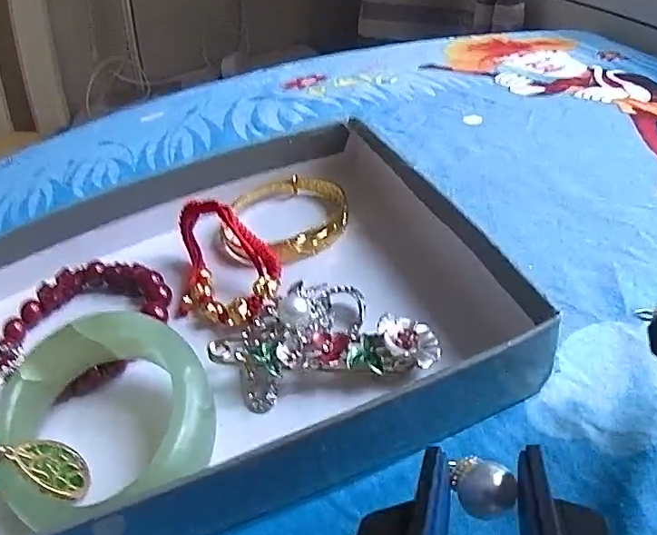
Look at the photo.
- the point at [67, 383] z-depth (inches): 7.0
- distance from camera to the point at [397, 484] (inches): 5.8
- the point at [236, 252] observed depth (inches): 9.4
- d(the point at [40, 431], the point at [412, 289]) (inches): 5.9
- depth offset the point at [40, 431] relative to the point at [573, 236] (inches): -2.0
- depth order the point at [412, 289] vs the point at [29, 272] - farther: point at [29, 272]
